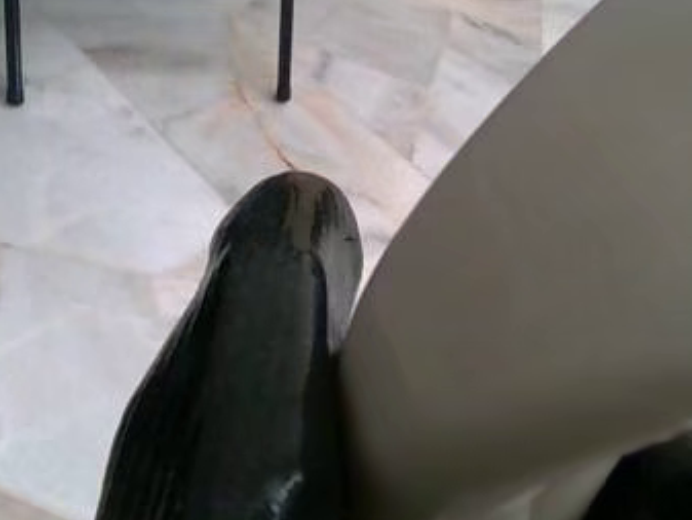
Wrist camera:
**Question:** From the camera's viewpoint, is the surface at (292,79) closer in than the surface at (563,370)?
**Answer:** no

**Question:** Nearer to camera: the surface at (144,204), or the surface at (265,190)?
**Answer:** The surface at (265,190) is nearer.

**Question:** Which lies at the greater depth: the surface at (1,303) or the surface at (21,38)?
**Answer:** The surface at (21,38) lies farther out.

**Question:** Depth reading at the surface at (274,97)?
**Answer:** It's about 124.0 cm away.

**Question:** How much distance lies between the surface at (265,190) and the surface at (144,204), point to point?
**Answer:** Somewhere around 96.3 cm.

